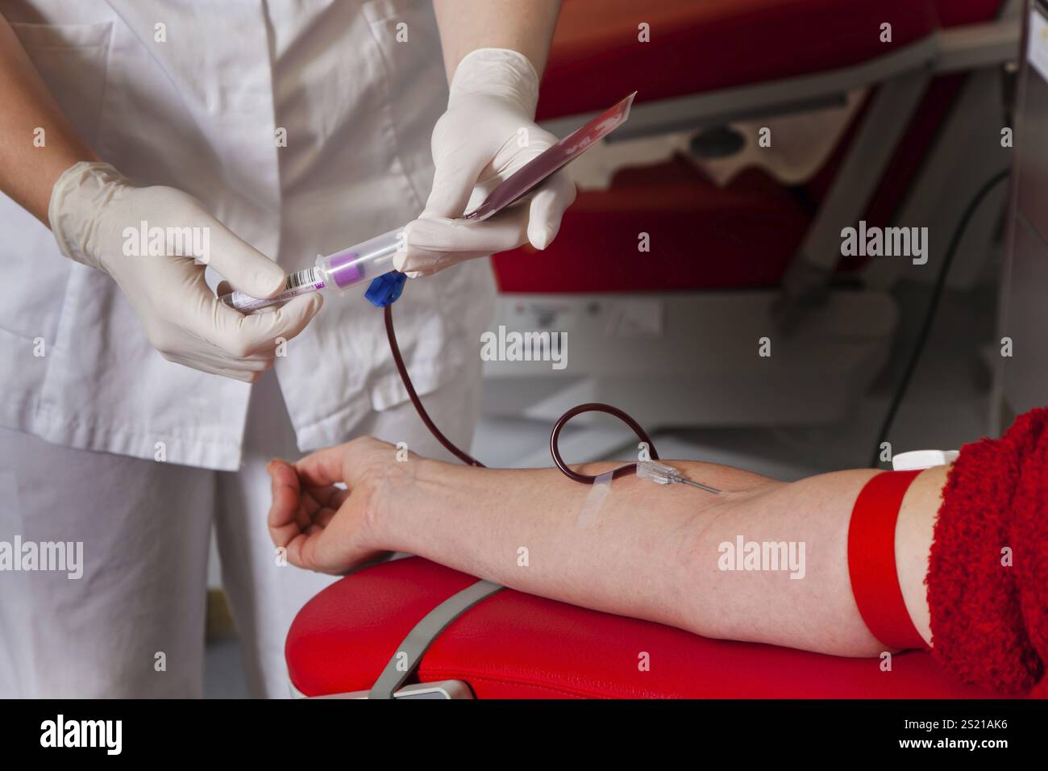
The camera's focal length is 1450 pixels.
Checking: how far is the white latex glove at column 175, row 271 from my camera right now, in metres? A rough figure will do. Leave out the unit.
0.94

